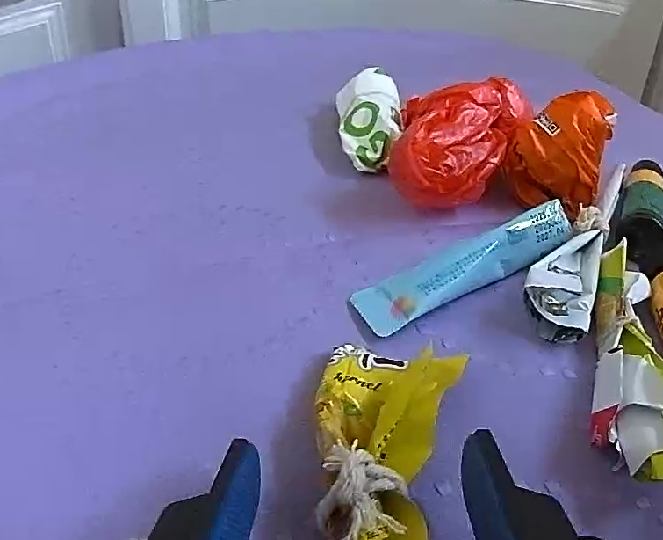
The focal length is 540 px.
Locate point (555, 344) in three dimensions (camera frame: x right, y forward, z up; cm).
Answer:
(7.2, 16.3, -2.3)

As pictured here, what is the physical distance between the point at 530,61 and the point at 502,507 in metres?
0.404

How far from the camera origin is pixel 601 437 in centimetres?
12.7

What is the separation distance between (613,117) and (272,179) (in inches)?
6.09

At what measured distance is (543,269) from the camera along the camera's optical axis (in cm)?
16.8

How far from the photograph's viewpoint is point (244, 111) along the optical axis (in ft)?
0.979

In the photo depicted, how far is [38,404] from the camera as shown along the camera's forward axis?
144 mm

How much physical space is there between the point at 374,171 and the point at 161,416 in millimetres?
146

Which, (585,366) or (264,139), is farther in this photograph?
(264,139)

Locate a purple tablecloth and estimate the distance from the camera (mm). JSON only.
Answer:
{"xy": [2, 300], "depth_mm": 180}

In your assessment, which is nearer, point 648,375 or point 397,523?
point 397,523

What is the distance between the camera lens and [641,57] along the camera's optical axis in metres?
0.712

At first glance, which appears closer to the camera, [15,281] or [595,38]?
[15,281]

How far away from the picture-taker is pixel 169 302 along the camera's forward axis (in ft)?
0.585

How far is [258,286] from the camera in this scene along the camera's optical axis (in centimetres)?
18.5

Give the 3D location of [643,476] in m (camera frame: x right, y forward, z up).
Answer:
(0.082, 0.117, -0.053)

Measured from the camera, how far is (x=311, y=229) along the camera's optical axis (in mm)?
210

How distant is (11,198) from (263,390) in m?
0.179
